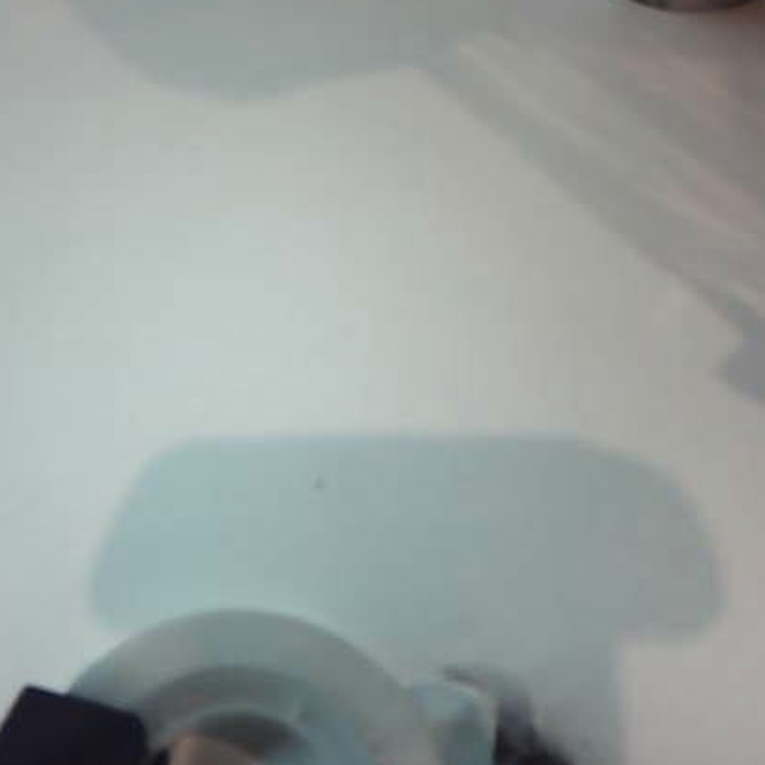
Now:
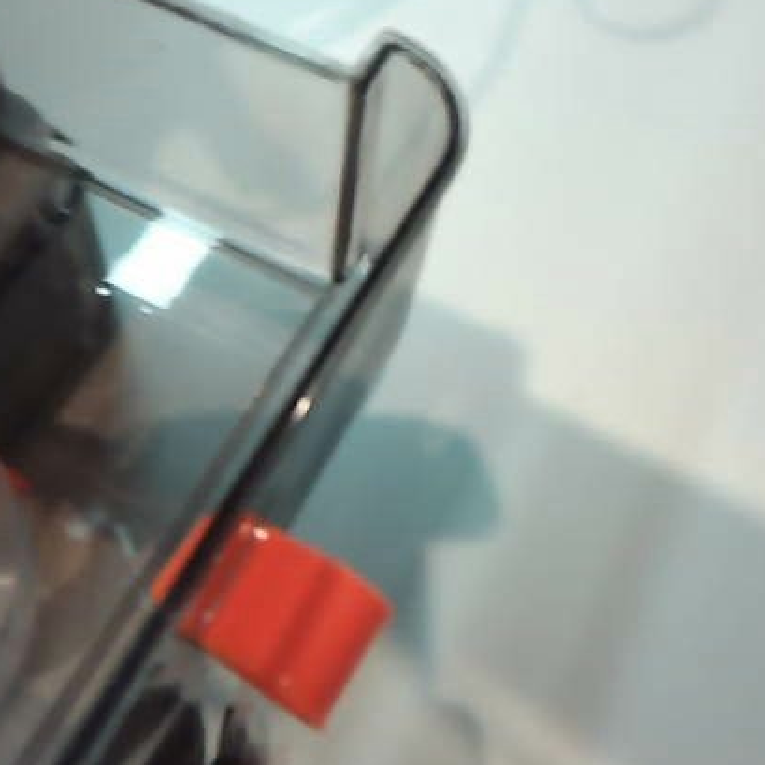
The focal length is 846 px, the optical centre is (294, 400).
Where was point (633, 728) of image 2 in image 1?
out of view
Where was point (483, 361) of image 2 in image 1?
out of view
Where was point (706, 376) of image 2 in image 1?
out of view
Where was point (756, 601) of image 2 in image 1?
out of view
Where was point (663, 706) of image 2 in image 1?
out of view
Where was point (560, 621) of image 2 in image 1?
out of view
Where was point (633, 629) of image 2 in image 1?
out of view
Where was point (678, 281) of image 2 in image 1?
out of view
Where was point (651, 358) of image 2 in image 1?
out of view
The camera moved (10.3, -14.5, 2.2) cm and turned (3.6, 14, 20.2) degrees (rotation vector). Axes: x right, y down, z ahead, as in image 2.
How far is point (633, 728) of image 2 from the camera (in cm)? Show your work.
Same point in image 1: out of view, so can't triangulate
Depth by eye ~ 16.1 cm
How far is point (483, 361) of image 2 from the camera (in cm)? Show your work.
Same point in image 1: out of view, so can't triangulate
Depth by eye ~ 19.9 cm
